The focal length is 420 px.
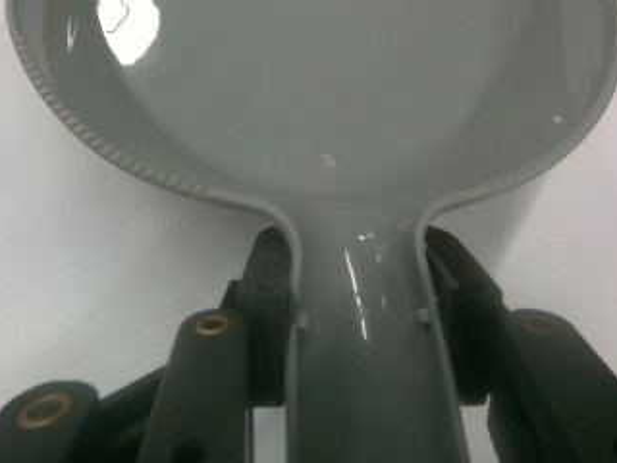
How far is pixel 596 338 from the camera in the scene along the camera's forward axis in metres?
0.16

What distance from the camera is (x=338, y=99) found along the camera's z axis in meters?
0.12

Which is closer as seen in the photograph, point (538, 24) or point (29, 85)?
point (538, 24)

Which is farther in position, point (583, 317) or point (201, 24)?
point (583, 317)

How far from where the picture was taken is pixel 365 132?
0.12 meters

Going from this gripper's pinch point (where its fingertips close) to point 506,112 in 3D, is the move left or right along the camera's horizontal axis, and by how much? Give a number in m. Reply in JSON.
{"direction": "right", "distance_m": 0.047}

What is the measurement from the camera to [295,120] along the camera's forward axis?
11.8 cm

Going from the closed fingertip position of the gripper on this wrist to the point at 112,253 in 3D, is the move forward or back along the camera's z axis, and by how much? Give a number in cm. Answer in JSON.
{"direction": "forward", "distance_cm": 3.8}

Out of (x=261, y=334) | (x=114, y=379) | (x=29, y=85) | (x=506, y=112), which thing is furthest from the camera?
(x=29, y=85)

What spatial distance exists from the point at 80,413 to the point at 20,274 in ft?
0.37

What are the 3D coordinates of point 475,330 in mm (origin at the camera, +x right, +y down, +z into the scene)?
(29, 17, 73)

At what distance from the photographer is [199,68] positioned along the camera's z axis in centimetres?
12.2

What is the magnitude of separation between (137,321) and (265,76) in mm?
93

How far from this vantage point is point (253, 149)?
11.2cm

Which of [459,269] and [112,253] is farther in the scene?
[112,253]

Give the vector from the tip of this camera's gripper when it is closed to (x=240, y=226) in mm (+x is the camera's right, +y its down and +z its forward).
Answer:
(-37, -9, 46)

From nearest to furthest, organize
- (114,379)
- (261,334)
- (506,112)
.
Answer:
(261,334), (506,112), (114,379)

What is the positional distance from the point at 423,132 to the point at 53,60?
0.10 m

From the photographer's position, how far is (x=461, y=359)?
7.6 cm

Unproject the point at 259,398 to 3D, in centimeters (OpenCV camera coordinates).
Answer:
(-0.8, 2.9, 7.2)

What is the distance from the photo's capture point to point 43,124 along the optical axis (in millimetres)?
160

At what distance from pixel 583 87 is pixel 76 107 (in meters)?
0.14

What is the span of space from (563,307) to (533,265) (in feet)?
0.06

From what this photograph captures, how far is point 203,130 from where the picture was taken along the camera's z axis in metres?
0.11

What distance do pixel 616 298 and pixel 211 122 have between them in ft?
0.55

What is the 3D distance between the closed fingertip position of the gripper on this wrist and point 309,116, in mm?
42

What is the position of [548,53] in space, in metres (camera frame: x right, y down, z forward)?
(0.075, -0.056, 0.128)
